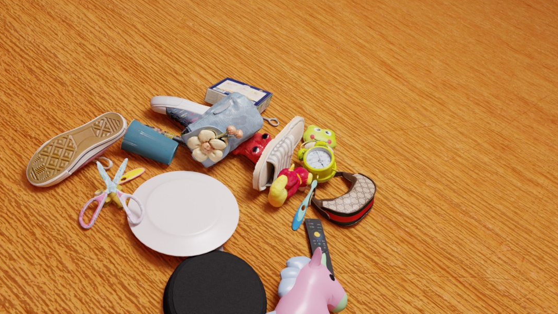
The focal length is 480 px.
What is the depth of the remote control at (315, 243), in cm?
105.7
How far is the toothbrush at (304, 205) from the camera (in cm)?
111.5
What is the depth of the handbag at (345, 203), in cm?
115.4
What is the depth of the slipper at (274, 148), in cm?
116.8
